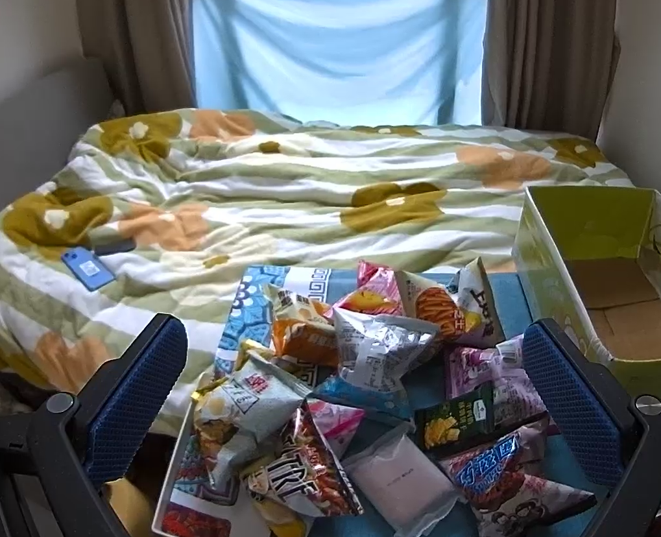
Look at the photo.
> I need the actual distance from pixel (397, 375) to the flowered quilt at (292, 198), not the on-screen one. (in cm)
73.5 cm.
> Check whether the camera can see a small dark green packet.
Yes.
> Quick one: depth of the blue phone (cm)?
81.7 cm.
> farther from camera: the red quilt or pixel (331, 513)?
Red quilt not found.
